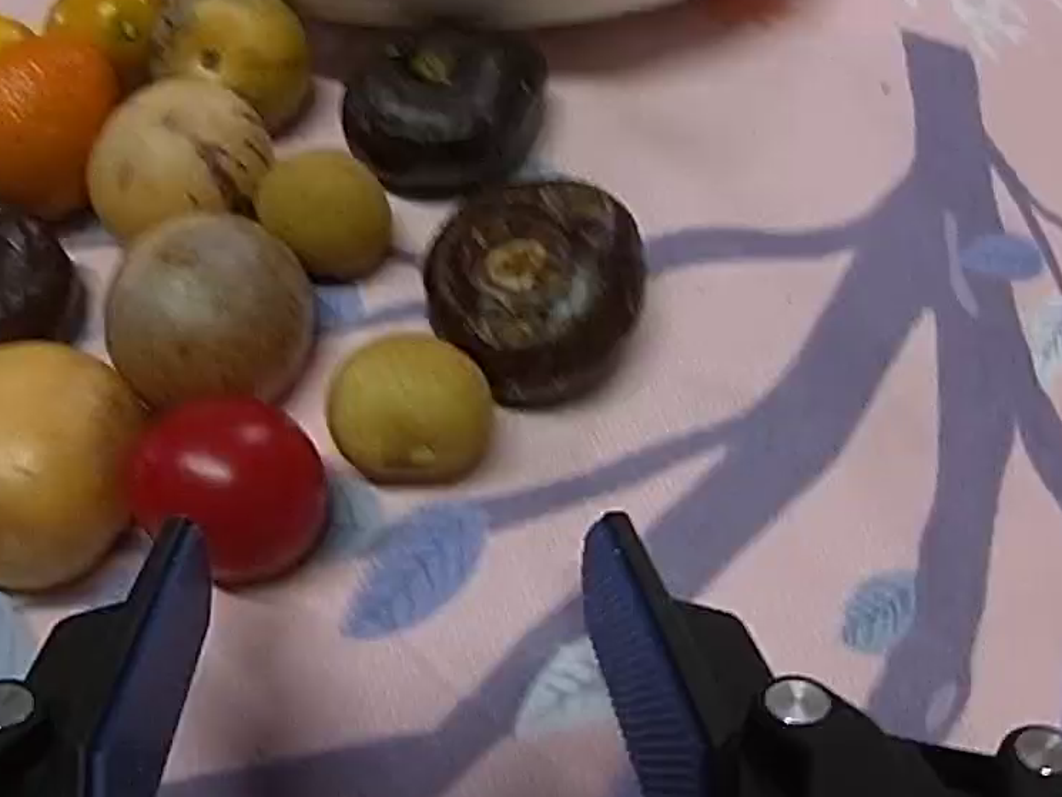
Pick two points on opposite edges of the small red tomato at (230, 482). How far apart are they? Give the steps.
True size ≈ 3.3 cm
Edge pixels: (151, 424), (314, 544)
Apparent size = sqrt((314 - 151)^2 + (544 - 424)^2) = 202 px
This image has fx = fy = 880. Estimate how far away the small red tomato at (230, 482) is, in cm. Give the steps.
Depth = focal length * true size / apparent size = 880 * 3.3 / 202 = 14.4 cm
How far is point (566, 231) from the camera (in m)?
0.16
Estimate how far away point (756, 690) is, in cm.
7.9
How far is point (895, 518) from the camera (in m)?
0.14
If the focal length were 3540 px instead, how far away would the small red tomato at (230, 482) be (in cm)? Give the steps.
Depth = focal length * true size / apparent size = 3540 * 3.3 / 202 = 57.8 cm
